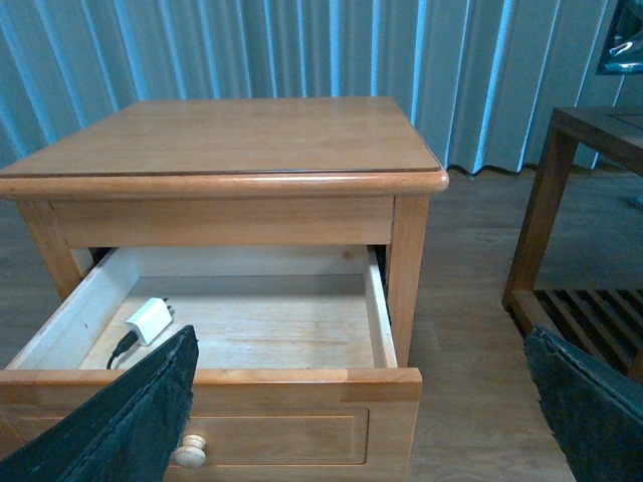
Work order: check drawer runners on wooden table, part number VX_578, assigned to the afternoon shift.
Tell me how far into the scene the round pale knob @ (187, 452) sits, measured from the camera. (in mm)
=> 309
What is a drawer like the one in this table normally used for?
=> It is used for storing small items out of the way.
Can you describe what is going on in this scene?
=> A wooden table with an open drawer stands on a grey-brown wooden floor in front of a blue curtain. Inside the drawer lies a small object with a white block-like part and a dark end. A darker slatted piece of furniture is on the right, and dark gripper fingers show at the lower edges.
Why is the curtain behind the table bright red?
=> It isn't red; the curtain is blue.
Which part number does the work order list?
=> VX_578
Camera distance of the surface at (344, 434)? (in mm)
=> 323
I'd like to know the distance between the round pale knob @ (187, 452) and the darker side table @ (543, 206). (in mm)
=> 774
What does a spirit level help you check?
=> It helps you check whether a surface is perfectly horizontal or vertical.
